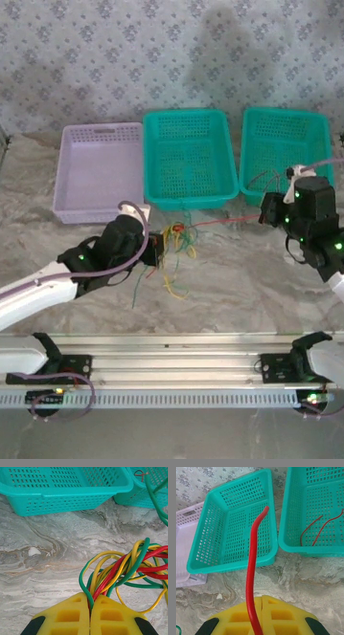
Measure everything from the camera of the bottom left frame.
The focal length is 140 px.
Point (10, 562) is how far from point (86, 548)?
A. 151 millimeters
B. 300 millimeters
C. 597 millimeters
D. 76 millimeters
A.
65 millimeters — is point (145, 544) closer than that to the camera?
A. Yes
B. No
B.
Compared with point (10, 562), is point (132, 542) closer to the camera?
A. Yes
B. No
B.
